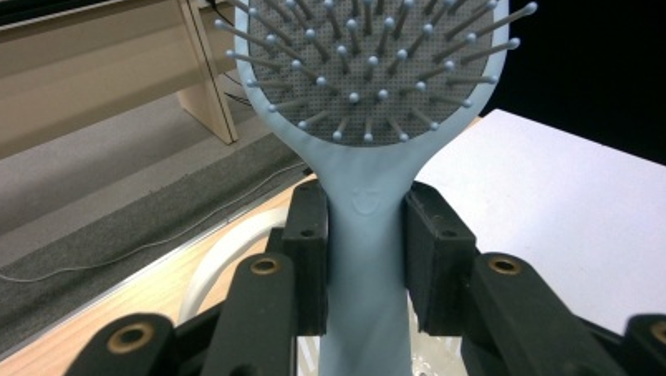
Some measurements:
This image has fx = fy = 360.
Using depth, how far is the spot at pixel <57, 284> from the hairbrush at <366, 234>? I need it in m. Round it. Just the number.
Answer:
1.45
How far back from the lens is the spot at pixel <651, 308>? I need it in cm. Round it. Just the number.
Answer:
27
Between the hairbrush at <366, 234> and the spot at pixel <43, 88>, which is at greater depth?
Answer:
spot at pixel <43, 88>
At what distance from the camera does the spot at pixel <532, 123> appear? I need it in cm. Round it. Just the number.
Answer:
45
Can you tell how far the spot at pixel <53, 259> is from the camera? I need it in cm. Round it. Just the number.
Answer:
126
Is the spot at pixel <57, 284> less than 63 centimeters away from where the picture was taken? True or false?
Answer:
False
